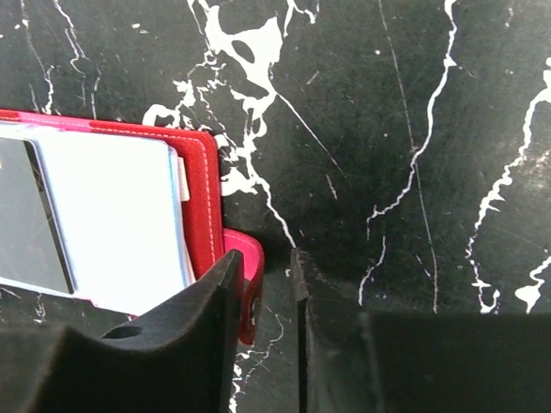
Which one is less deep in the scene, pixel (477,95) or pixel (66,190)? Pixel (477,95)
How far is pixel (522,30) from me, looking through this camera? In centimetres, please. ~10.5 cm
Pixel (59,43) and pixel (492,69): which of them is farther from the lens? Pixel (59,43)
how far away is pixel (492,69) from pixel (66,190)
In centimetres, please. ~17.3 cm
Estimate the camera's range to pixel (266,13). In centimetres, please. ~12.8 cm
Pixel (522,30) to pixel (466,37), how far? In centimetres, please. ~1.3 cm
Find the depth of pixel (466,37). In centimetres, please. ~11.0 cm
